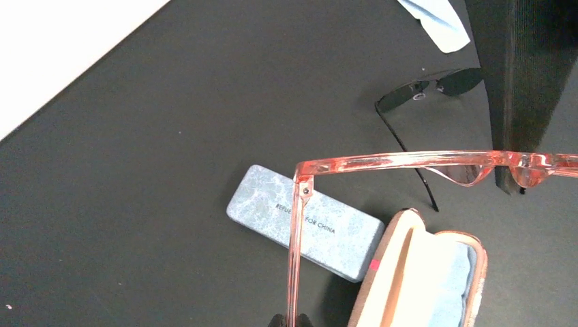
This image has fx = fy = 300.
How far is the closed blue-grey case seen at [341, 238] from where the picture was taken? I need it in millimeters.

301 mm.

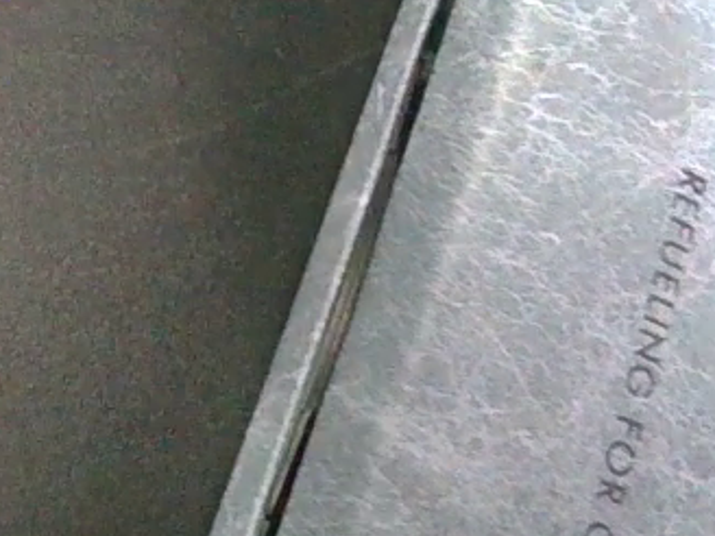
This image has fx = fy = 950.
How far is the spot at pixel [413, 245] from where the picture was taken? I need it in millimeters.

113 mm.

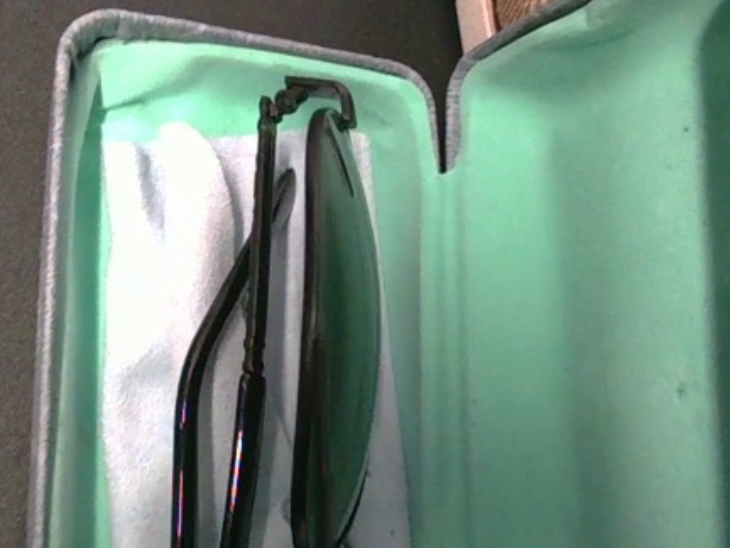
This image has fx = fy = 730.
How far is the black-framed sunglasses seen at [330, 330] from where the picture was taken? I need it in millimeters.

120 mm.

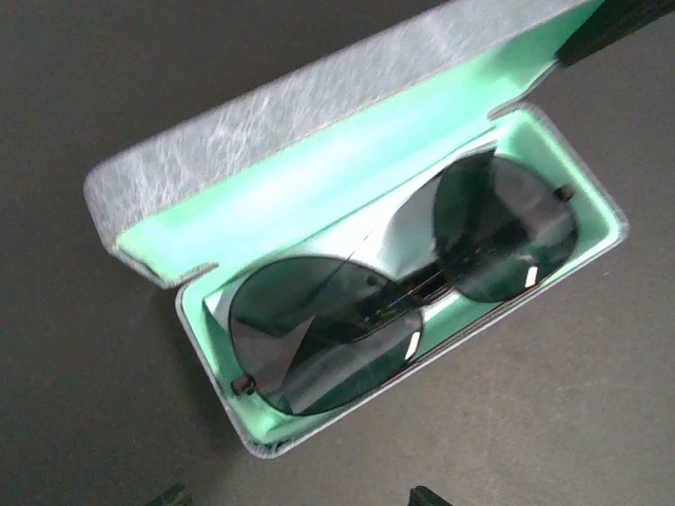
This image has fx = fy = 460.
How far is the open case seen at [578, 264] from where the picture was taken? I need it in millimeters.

172 mm.

